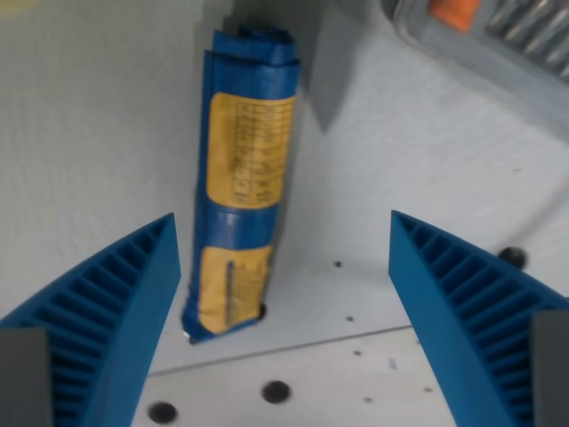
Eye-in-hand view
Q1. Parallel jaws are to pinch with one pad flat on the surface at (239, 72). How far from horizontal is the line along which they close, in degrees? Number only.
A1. 64

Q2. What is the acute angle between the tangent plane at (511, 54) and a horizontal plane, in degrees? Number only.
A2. 5

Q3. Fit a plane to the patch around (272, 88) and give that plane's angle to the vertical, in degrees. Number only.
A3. 76

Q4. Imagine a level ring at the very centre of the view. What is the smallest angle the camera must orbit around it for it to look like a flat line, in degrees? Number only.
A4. 63

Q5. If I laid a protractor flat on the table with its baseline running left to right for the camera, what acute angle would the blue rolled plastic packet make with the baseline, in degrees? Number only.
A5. 81

